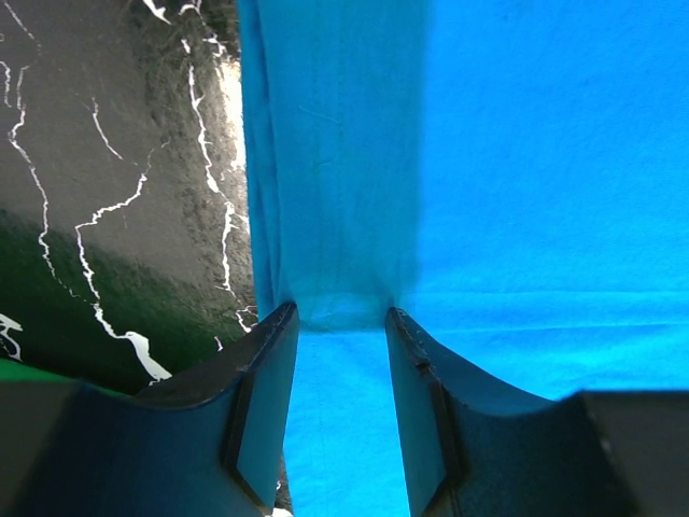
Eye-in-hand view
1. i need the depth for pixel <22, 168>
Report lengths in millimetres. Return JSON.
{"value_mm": 123}
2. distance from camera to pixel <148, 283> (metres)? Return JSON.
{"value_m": 0.149}
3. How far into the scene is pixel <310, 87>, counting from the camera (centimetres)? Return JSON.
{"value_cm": 11.1}
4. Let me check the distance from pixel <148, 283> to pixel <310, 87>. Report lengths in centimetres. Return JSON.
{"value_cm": 9.0}
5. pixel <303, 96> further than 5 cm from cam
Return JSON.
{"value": true}
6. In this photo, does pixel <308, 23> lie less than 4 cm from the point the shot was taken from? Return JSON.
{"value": false}
